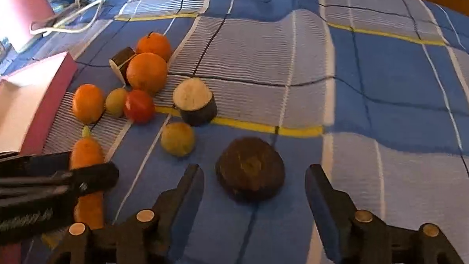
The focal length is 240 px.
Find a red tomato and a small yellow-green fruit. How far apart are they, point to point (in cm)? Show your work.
Red tomato: at (138, 104), depth ≈ 18.8 cm
Small yellow-green fruit: at (177, 136), depth ≈ 16.4 cm
Offset in the image plane ≈ 4.9 cm
Depth offset = 18.8 − 16.4 = 2.4 cm
Distance = √(offset in the image plane² + depth offset²) = √(4.9² + 2.4²) = 5.5 cm
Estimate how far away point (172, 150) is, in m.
0.165
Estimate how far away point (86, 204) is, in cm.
12.5
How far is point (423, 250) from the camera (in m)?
0.053
